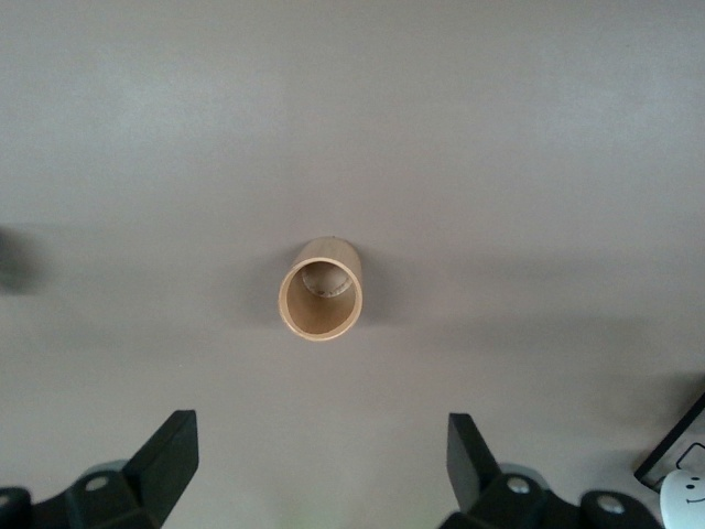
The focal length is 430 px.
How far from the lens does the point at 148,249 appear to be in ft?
1.71

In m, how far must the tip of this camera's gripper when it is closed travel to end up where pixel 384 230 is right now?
0.37

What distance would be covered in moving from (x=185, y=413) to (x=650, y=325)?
1.918 ft

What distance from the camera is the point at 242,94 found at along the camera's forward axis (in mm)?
477

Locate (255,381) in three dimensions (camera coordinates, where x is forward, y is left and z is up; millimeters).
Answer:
(560, 132, -152)

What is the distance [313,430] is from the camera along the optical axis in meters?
0.58

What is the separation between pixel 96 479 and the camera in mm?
104

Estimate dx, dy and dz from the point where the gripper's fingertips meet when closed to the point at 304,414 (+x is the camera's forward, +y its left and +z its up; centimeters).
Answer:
(40.7, 5.7, -14.0)

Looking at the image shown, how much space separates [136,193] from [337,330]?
0.30 m

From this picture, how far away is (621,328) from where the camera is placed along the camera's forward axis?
1.763 ft

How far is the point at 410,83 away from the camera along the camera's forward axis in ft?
1.55

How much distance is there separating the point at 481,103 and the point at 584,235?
0.20m

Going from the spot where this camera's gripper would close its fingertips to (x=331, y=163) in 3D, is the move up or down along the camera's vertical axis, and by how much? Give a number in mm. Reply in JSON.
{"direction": "up", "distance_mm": 179}

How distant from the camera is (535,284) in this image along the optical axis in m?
0.53

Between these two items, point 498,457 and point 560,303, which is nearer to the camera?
point 560,303

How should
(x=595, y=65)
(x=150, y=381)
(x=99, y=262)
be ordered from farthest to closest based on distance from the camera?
(x=150, y=381), (x=99, y=262), (x=595, y=65)

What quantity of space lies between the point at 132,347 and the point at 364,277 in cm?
31.5

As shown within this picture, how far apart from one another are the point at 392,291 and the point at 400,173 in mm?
143

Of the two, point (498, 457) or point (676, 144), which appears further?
point (498, 457)

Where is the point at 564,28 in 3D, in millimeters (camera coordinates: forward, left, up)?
(458, -227, 258)

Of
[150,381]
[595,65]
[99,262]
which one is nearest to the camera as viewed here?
[595,65]

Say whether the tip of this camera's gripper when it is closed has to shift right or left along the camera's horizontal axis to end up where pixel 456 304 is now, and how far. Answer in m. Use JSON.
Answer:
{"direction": "right", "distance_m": 0.137}

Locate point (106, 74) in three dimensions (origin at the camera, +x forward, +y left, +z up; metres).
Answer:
(0.474, 0.279, 0.215)

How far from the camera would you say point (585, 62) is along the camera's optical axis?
1.528 ft

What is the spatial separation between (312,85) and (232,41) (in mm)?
98

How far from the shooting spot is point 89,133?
0.49 m
